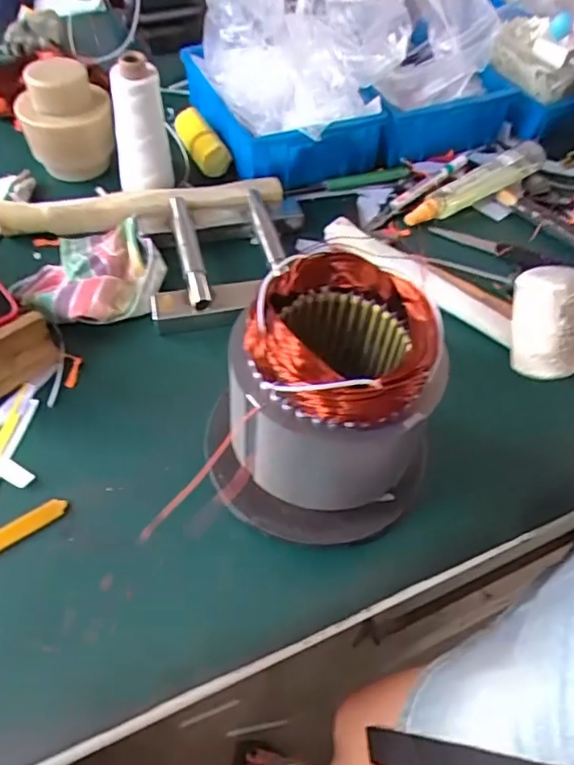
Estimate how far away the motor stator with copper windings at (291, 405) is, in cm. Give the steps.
Edge pixels: (333, 247), (333, 545)
Actual size ≈ 23.1 cm
Size in the image = 545 - 247 = 298 px
Focal length ≈ 600 px
Distance = focal length × actual size / size in the image = 600 × 23.1 / 298 = 46.5 cm
